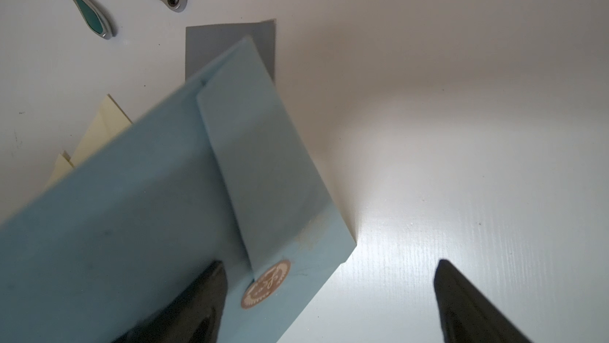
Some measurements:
From the fingertips, how far forward (along the gripper axis) is the round seal (metres)? Format: JSON
=> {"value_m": 0.027}
how far the blue envelope from gripper fingers
Use metres. Format: JSON
=> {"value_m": 0.077}
Left or right: which way must the jaws travel to line up with the round seal? Format: JSON
=> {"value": "left"}
What up/down adjustment of the end effector, in its own frame, centers it on the round seal (metres)? Format: JSON Positive means down.
=> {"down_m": 0.043}
